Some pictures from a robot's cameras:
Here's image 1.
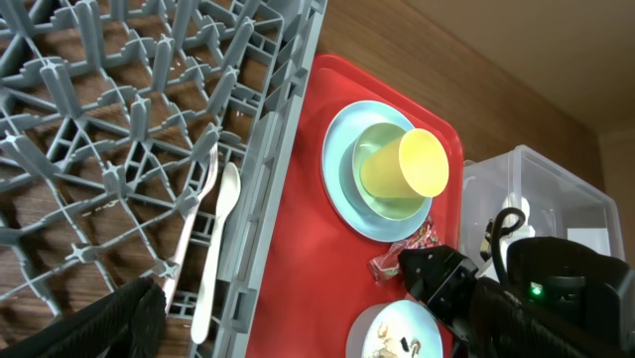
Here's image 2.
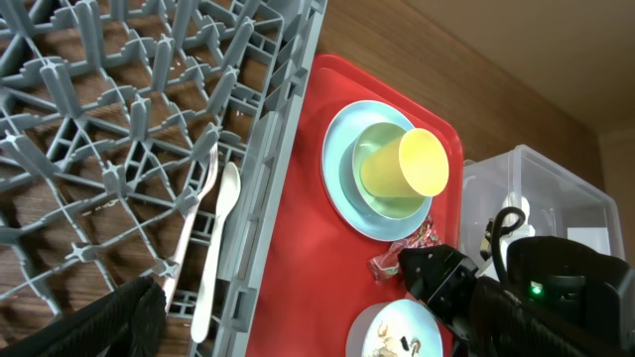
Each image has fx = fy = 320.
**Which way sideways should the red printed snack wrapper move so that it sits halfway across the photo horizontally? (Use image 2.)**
left

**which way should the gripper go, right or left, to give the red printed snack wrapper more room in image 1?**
left

